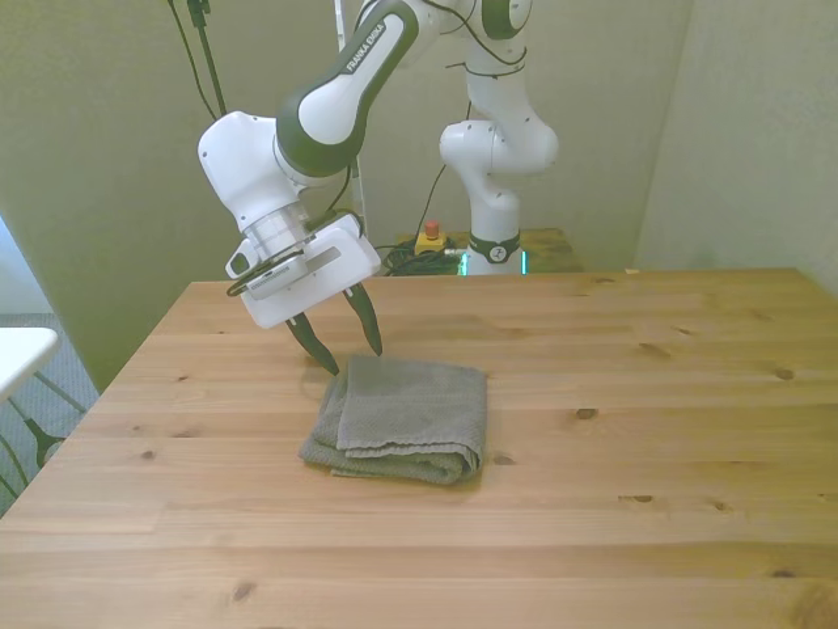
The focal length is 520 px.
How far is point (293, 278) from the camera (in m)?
0.673
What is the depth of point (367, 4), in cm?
64.8
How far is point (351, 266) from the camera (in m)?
0.641
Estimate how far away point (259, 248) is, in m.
0.639
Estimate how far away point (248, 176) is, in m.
0.616
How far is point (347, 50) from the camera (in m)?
0.595
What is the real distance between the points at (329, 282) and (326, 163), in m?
0.151
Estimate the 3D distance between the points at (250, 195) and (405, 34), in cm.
27.2
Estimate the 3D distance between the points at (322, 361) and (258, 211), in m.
0.217
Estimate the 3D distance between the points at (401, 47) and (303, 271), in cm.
30.0
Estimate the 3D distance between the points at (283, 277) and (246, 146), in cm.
16.6
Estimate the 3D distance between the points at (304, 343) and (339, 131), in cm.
28.8
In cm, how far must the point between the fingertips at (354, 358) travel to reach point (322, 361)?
4.4
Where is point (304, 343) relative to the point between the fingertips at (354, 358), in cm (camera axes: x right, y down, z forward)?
-6.8, -2.0, 0.1
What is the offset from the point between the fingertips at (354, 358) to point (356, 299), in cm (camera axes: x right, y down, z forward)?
0.9, -8.0, -4.6
